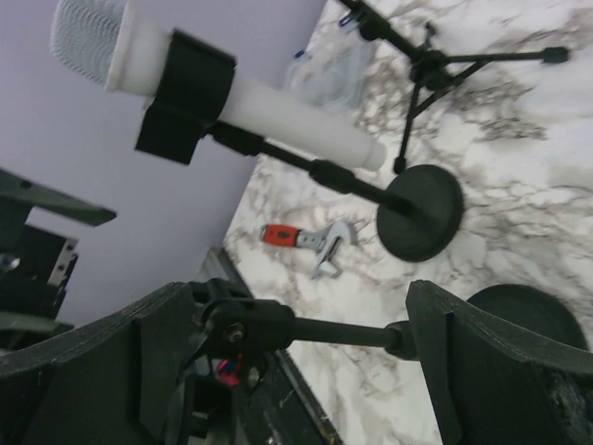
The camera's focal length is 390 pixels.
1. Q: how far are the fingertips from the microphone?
0.170 meters
